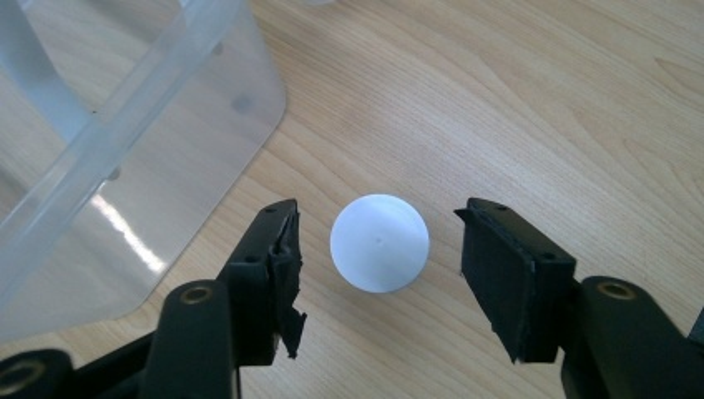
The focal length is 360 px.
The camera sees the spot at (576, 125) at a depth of 20.5 centimeters.
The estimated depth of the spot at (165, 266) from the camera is 19.8 centimeters.
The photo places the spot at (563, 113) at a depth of 20.7 centimeters.
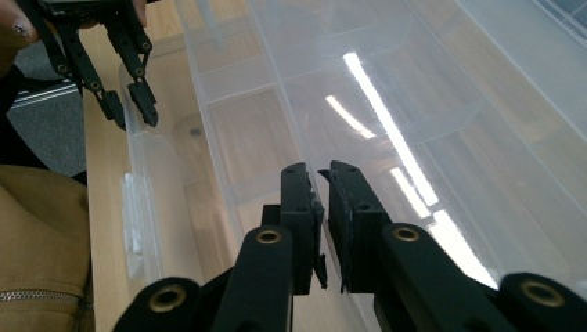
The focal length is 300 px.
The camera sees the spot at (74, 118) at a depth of 116.2 centimeters.
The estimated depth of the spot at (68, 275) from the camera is 26.9 centimeters.
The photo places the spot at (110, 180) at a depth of 33.5 centimeters.
